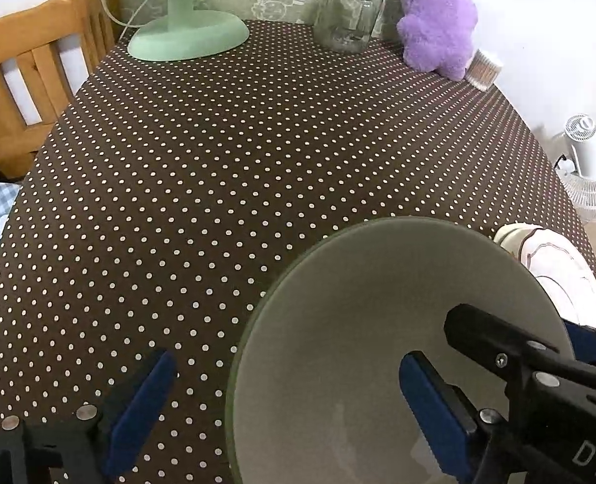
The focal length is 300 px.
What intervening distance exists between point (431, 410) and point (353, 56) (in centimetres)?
43.7

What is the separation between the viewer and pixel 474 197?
26.5 centimetres

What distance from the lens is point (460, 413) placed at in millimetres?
63

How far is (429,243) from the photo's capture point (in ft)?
0.341

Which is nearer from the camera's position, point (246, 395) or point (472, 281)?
point (246, 395)

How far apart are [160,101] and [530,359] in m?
0.332

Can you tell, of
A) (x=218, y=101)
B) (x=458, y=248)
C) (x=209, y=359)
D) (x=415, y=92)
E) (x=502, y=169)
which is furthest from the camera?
(x=415, y=92)

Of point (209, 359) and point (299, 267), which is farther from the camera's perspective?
point (209, 359)

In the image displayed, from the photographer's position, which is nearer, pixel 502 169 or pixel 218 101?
pixel 218 101

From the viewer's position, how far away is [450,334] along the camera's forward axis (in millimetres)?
109

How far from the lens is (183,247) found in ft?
0.612

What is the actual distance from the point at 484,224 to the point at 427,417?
0.762ft

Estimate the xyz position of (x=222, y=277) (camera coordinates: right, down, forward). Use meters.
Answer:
(-0.047, 0.022, 0.182)

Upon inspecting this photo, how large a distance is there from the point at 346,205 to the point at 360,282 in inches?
4.90

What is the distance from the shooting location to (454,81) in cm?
41.4

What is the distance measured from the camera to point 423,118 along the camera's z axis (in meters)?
0.318

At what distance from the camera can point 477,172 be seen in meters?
0.289

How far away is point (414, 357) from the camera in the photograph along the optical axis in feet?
0.318

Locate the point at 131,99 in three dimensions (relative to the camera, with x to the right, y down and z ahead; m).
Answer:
(-0.171, -0.153, 0.256)

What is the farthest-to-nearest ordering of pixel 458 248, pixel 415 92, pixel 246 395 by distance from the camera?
pixel 415 92 → pixel 458 248 → pixel 246 395

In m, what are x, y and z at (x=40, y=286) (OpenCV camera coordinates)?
(-0.178, 0.026, 0.152)

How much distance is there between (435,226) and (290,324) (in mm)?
61

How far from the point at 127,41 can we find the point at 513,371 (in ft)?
1.784
